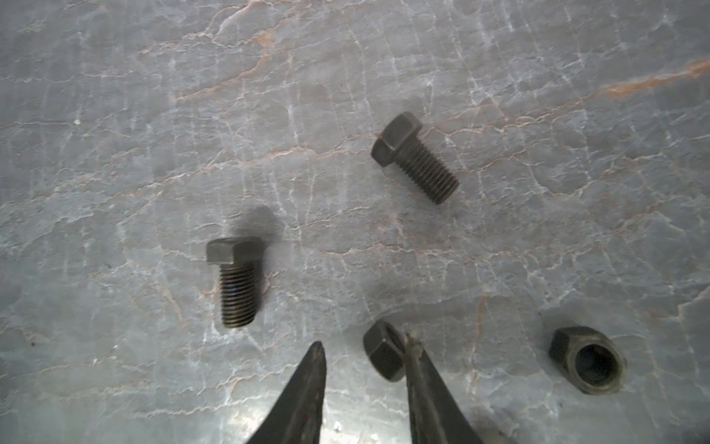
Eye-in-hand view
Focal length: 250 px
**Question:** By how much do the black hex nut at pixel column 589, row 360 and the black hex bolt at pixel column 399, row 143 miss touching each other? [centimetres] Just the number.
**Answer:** 7.0

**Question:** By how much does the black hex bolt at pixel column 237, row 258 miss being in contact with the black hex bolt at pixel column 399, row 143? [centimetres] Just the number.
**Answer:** 6.7

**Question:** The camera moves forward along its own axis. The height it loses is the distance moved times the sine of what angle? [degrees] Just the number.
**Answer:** 78

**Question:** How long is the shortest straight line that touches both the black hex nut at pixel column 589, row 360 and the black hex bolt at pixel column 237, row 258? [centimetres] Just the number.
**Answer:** 13.3

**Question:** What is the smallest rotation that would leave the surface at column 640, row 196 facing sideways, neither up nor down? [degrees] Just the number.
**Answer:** 90

